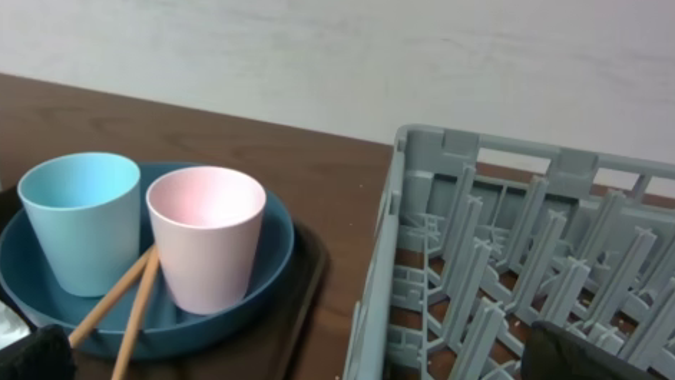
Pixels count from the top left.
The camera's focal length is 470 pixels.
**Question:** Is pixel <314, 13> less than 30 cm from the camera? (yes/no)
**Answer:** No

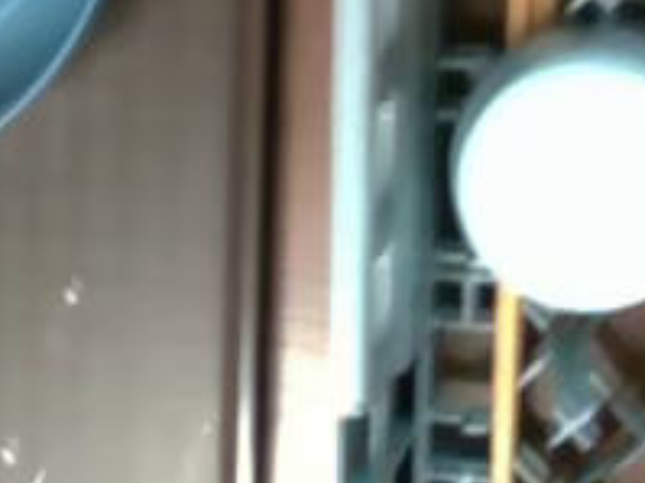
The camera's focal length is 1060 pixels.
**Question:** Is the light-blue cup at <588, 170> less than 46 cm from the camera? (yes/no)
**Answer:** Yes

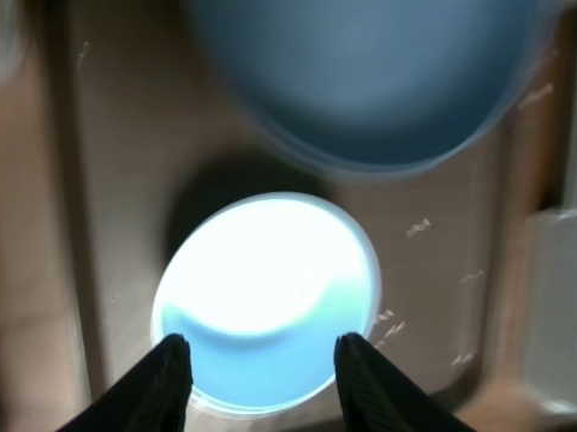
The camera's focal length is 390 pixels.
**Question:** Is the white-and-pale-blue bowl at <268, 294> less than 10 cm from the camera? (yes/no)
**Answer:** No

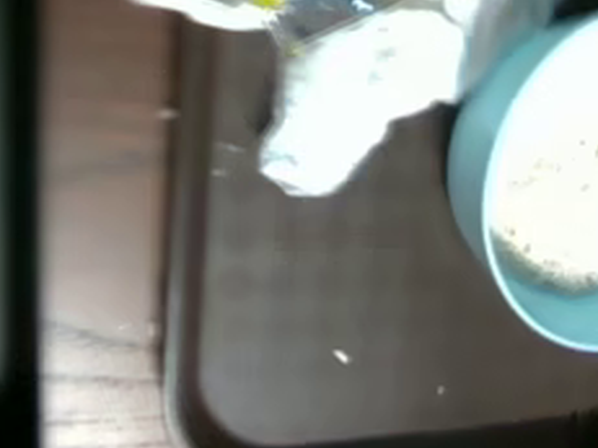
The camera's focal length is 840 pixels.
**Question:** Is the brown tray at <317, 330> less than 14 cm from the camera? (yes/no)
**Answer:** No

